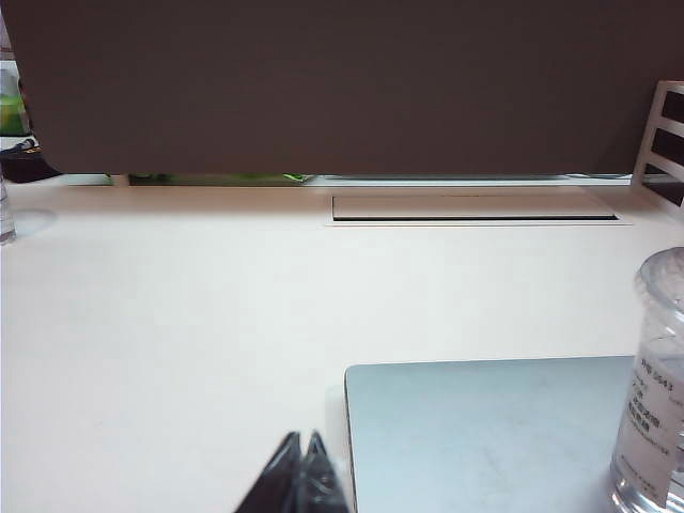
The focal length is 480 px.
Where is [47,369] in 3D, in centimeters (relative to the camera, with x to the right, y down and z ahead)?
(-22.5, 8.3, 36.1)

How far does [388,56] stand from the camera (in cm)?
64.9

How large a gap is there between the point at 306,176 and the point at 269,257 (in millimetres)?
274

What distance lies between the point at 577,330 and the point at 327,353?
21.4cm

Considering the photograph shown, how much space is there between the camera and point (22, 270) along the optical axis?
1.614 ft

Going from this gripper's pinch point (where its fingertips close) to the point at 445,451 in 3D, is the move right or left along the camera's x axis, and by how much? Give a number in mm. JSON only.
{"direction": "right", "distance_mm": 62}

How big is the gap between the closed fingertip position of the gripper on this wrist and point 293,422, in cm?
23.5

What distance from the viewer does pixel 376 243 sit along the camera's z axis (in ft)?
1.84

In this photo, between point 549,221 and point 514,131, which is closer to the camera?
point 549,221

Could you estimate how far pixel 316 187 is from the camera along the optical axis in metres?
0.73

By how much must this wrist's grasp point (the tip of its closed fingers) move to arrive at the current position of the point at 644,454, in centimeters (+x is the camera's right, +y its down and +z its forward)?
(14.1, 5.0, 12.3)

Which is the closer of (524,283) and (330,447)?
(330,447)

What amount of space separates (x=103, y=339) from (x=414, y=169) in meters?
0.49

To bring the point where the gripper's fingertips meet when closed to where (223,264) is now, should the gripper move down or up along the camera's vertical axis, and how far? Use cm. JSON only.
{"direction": "up", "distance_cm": 3.1}

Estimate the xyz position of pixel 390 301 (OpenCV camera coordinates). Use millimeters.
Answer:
(37, 41, 450)

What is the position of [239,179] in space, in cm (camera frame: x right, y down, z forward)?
(-17.0, -12.0, 73.9)

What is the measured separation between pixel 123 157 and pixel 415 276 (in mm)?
481

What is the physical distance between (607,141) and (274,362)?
2.014 ft

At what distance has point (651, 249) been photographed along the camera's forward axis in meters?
0.56

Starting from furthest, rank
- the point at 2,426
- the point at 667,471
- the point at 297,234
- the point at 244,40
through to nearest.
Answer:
the point at 244,40 → the point at 297,234 → the point at 2,426 → the point at 667,471

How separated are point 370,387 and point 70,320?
0.27 m

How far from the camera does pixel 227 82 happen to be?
0.66 meters

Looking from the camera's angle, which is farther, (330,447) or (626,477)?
(330,447)

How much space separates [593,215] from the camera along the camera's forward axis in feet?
2.13

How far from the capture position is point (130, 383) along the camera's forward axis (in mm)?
348

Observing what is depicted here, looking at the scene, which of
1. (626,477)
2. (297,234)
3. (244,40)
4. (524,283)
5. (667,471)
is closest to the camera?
(667,471)

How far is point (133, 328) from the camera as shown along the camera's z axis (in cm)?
40.7
